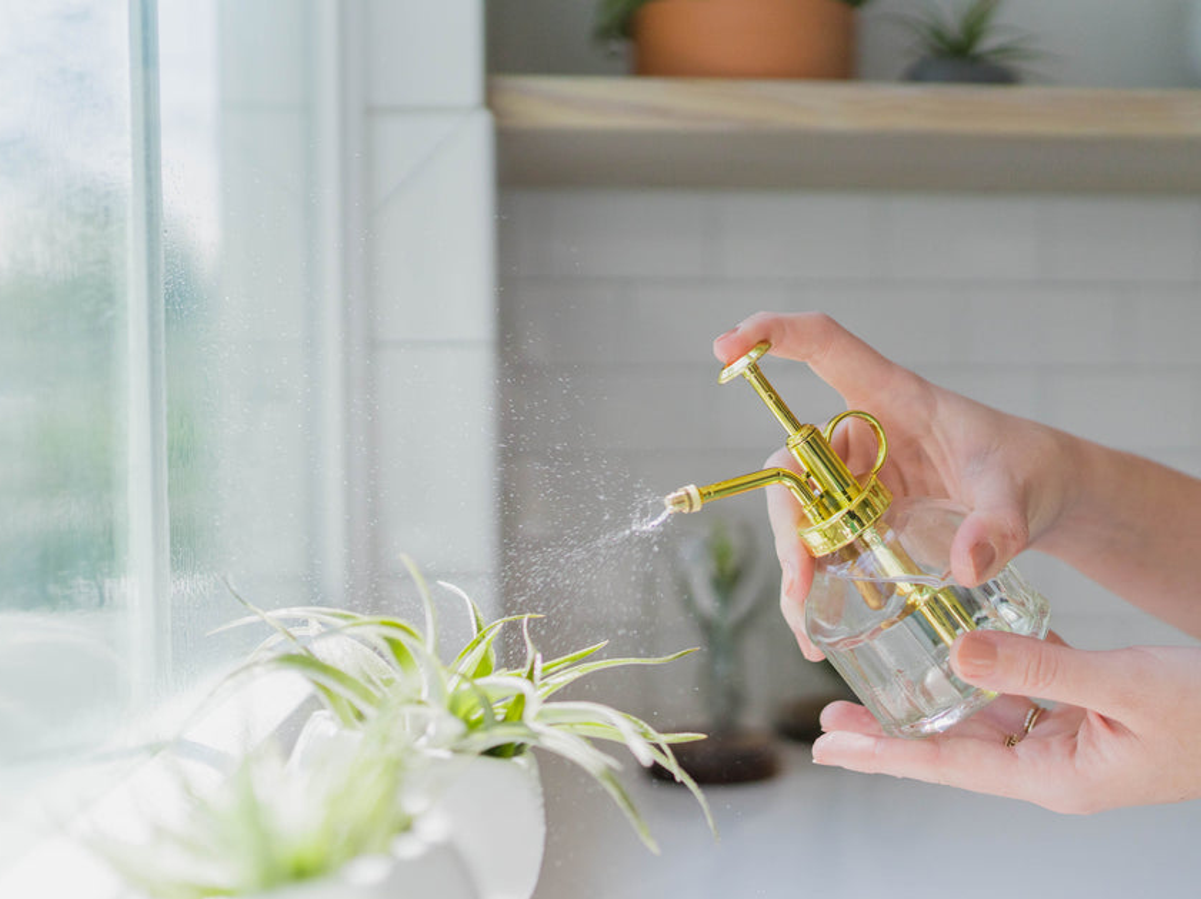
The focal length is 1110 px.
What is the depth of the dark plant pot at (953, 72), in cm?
74.9
